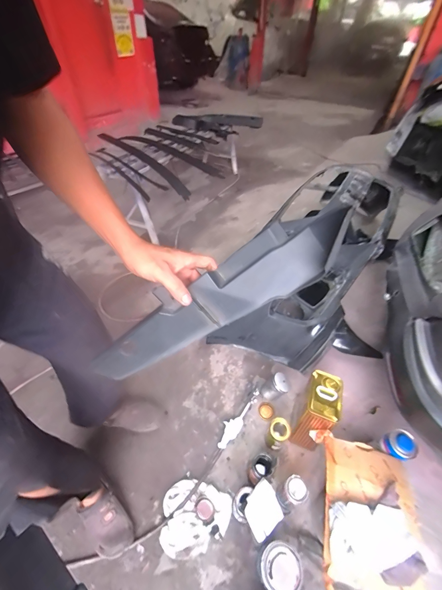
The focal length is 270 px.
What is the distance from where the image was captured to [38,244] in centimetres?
51.5

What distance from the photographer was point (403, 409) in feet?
2.398

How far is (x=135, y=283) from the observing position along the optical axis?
174.9cm

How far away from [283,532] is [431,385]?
2.116ft

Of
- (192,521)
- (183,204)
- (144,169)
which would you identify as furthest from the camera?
(183,204)

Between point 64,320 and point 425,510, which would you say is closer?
point 64,320

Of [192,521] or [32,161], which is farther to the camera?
[192,521]

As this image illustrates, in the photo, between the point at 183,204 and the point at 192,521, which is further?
the point at 183,204

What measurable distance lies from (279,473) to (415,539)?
384mm

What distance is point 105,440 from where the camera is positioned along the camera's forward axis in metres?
1.010

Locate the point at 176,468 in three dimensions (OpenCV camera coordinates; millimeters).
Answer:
(-154, 600, 937)

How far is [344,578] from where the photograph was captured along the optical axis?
0.618 m

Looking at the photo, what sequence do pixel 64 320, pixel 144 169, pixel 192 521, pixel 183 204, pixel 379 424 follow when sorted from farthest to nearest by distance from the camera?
1. pixel 183 204
2. pixel 144 169
3. pixel 379 424
4. pixel 192 521
5. pixel 64 320

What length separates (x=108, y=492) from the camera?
0.852 m

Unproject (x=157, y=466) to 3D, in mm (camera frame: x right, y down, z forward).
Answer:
(-221, 599, 945)

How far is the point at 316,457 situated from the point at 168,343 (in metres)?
0.828

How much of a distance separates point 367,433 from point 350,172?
1321mm

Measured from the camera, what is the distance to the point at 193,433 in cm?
102.6

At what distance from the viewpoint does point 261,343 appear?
116.8 centimetres

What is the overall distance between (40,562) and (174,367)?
79.5 cm

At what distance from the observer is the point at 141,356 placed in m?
0.491

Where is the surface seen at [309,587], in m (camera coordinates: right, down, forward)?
(0.250, 0.821, 0.761)

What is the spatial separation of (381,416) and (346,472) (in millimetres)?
411
